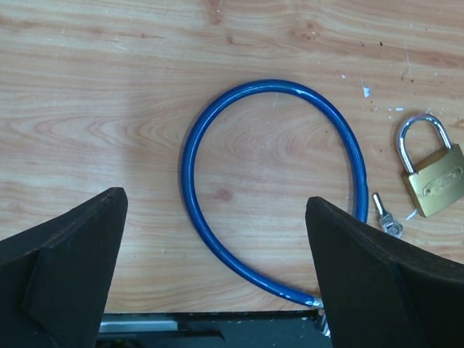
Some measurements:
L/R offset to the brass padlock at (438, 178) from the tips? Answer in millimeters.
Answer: 222 mm right, approximately.
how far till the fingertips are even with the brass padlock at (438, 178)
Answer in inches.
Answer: Approx. 5.1 in.
